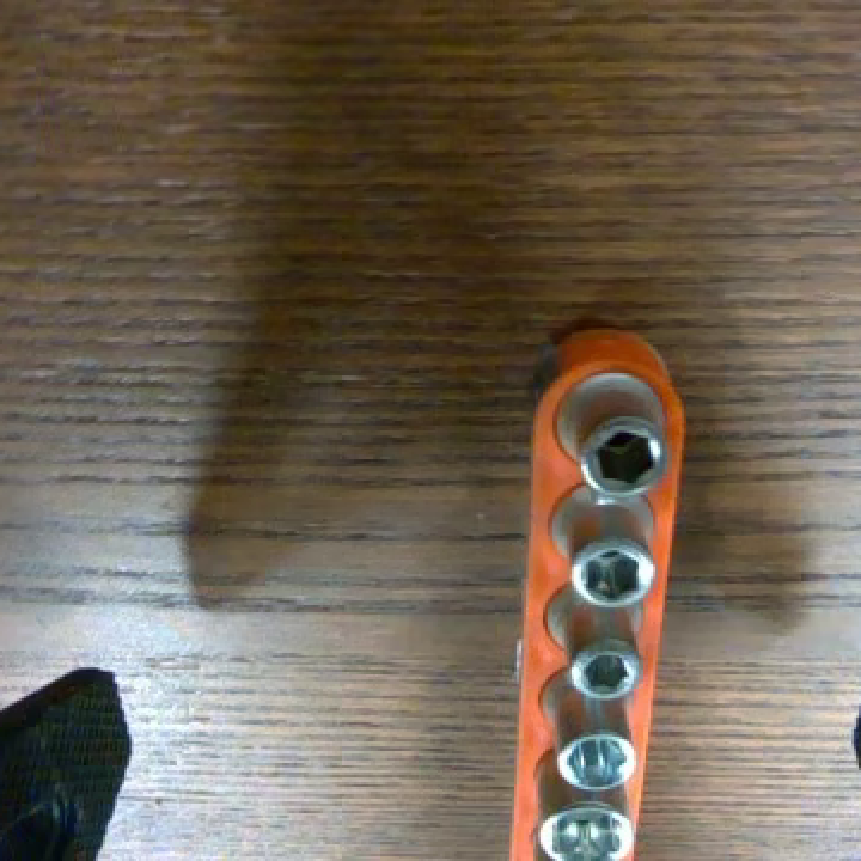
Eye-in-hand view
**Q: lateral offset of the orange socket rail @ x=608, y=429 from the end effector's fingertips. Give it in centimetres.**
Estimate: 1.1 cm right.

